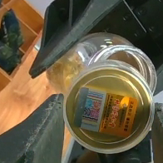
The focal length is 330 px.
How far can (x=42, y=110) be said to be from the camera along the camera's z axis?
0.414 feet

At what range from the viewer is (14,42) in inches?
20.76

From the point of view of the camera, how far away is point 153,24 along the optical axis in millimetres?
235

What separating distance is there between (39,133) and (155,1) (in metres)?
0.162

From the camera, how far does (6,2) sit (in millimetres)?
698

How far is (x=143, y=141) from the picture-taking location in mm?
94

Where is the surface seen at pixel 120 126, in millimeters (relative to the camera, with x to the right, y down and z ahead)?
(17, 19, 140)

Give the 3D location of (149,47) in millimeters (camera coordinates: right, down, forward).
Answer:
(52, -26, 245)

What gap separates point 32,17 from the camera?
0.713 m

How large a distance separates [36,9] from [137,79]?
0.611 m

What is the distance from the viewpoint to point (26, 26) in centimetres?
63.2

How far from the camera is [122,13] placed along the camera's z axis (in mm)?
236

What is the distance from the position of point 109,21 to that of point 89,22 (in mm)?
50

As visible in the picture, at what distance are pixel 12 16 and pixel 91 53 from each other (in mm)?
383

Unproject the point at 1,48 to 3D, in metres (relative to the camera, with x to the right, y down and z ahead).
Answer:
(-0.122, -0.051, 0.511)

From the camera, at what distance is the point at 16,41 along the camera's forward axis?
531mm
